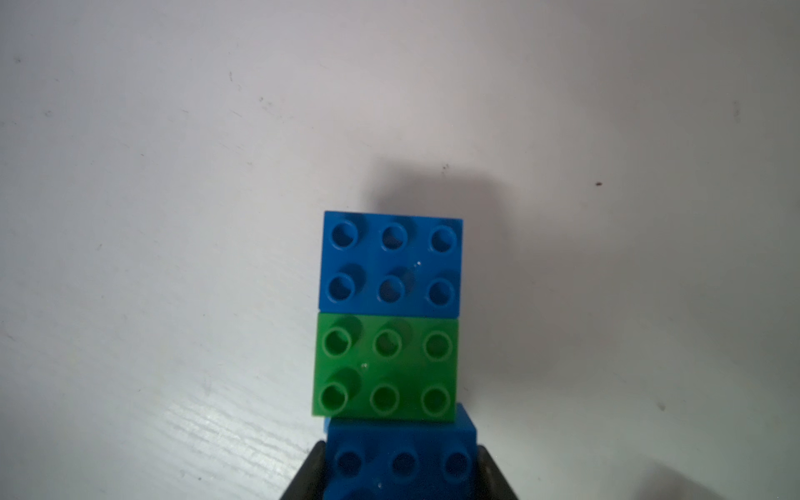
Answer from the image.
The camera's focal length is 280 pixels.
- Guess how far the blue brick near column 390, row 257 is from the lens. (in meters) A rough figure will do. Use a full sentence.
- Seen from the camera, the blue brick near column 390, row 257 lies at a depth of 0.09 m.
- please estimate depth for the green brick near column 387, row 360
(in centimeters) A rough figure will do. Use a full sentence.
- From the viewpoint of this photo, the green brick near column 387, row 360 is 8 cm away.
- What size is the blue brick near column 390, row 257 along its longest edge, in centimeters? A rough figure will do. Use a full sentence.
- The span of the blue brick near column 390, row 257 along its longest direction is 4 cm.
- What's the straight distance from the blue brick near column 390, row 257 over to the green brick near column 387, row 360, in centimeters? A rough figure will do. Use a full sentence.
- In the real scene, the blue brick near column 390, row 257 and the green brick near column 387, row 360 are separated by 3 cm, point to point.
